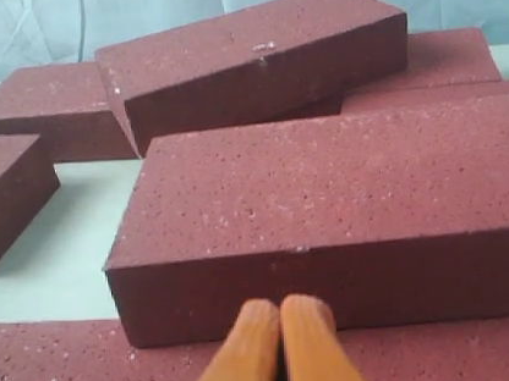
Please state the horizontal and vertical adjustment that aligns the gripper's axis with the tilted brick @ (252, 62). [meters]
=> 0.020 m to the left / 0.001 m up
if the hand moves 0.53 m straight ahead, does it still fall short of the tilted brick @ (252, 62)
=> no
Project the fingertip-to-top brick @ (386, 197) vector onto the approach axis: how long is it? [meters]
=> roughly 0.160 m
